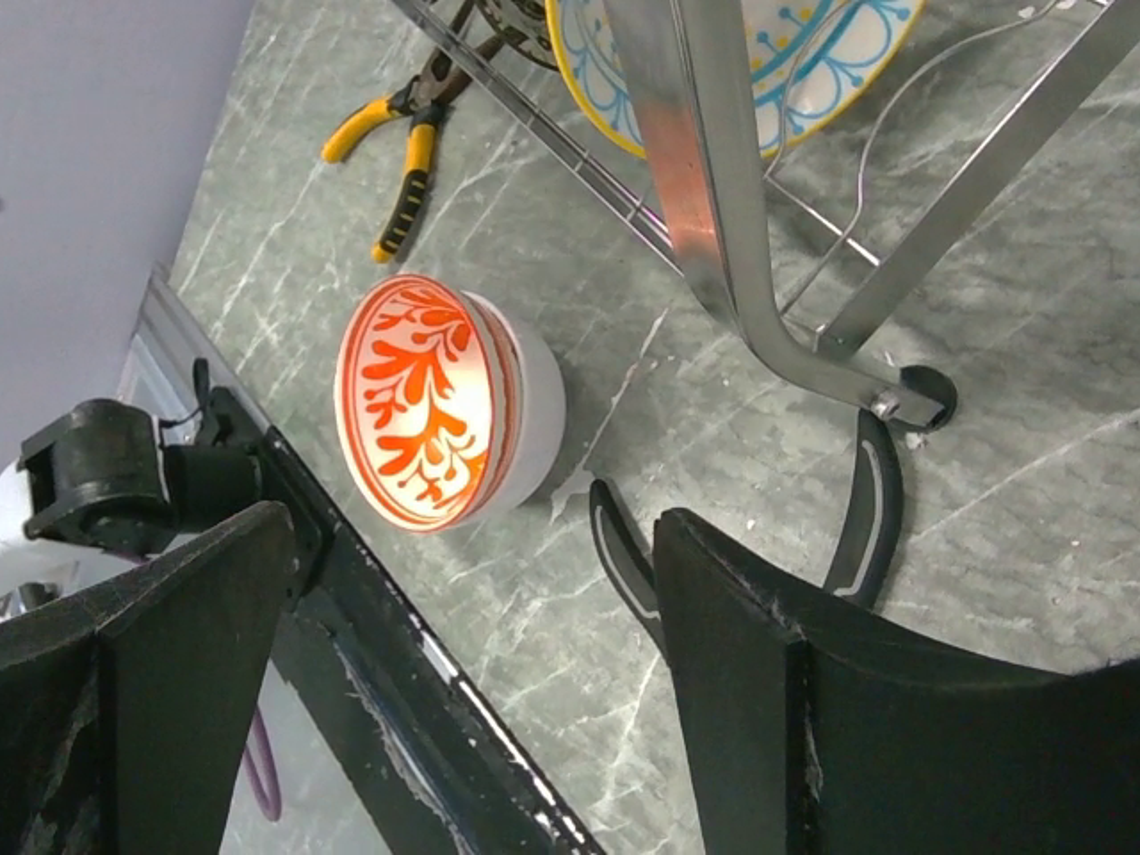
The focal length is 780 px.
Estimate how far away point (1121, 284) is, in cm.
23.1
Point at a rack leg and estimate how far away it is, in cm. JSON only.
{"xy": [1073, 75], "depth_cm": 18.4}
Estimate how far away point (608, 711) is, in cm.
34.8
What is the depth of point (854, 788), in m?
0.07
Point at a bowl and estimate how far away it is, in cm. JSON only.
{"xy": [447, 378], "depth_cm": 39.1}
